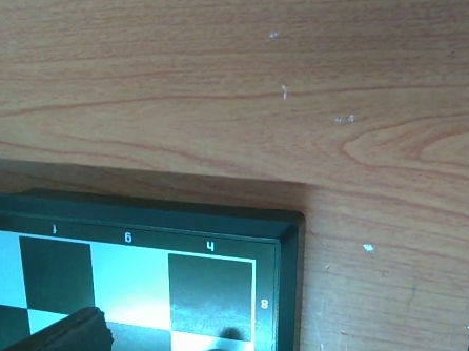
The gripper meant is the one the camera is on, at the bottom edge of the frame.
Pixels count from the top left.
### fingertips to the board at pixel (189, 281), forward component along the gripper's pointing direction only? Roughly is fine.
About 5 cm, forward only.

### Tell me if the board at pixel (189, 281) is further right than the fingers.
no

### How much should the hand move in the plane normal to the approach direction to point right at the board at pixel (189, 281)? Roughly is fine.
You'd move 4 cm left and 2 cm down.

